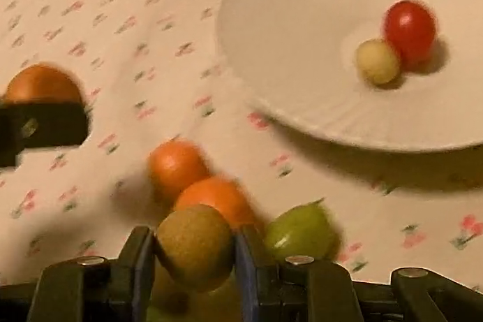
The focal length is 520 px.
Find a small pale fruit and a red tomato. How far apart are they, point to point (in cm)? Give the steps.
Small pale fruit: at (377, 60), depth ≈ 28.1 cm
Red tomato: at (407, 25), depth ≈ 27.9 cm
Difference across the image ≈ 2.8 cm
Depth difference = 28.1 - 27.9 = 0.2 cm
Distance = √(difference across the image² + depth difference²) = √(2.8² + 0.2²) = 2.8 cm
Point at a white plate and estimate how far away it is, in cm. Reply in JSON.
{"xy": [295, 15], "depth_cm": 32.5}
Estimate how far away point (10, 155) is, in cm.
13.1
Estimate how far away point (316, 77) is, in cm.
29.2
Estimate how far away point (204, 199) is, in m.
0.222
